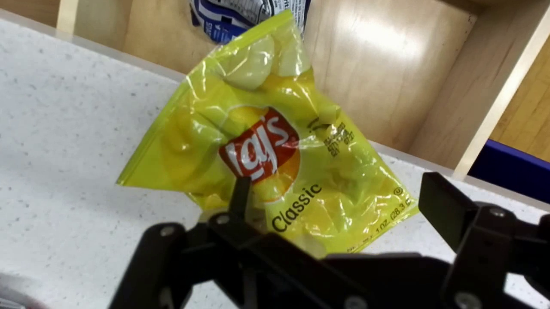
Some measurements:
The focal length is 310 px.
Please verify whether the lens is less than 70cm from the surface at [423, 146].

Yes.

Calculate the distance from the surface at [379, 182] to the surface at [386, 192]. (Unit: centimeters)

Close to 0.8cm.

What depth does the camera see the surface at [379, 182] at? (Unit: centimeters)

The surface at [379, 182] sits about 18.9cm away.

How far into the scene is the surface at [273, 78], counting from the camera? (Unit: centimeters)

17.5cm, roughly.

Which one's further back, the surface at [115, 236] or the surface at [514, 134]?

The surface at [514, 134] is deeper.

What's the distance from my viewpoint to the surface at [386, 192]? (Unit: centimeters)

19.1cm.

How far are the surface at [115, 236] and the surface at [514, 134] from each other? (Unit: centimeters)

It's about 127.6cm.

